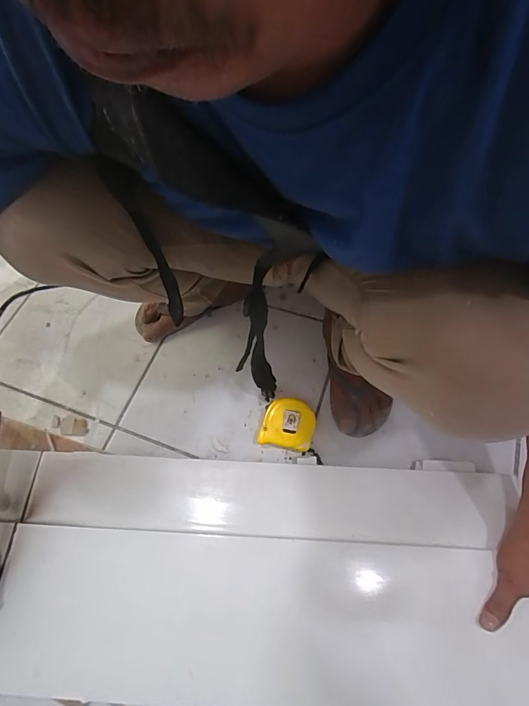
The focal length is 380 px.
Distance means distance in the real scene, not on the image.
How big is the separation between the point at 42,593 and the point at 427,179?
0.587 meters

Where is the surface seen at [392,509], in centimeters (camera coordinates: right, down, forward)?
(17.1, 20.9, 51.5)

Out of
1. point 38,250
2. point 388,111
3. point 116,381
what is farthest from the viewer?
point 116,381

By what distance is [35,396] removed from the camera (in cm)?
64.2

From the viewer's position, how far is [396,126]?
0.606ft

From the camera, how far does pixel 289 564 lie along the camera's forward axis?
1.567ft

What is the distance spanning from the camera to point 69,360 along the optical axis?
2.216 feet

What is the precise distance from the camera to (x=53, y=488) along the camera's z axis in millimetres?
539

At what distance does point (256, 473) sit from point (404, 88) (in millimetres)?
479

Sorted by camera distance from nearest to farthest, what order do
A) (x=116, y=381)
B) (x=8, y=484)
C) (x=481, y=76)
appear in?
(x=481, y=76) < (x=8, y=484) < (x=116, y=381)

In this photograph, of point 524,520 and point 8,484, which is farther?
point 8,484

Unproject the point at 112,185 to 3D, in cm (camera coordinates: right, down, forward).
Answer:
(-12.5, -13.7, 31.4)

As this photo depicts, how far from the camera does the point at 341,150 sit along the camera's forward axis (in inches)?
7.99

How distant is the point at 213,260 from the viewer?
0.437 m

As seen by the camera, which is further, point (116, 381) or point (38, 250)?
point (116, 381)

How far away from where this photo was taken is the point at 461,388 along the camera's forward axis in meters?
0.246

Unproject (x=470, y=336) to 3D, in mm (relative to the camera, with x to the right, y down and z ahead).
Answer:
(126, -10, 236)

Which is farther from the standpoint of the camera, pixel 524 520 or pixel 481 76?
pixel 524 520

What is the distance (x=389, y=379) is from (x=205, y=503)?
33.4 cm

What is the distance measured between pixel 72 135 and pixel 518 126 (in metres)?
0.252

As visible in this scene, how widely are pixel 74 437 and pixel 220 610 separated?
335mm

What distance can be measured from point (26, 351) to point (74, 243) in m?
0.450

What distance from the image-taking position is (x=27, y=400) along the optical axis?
638mm
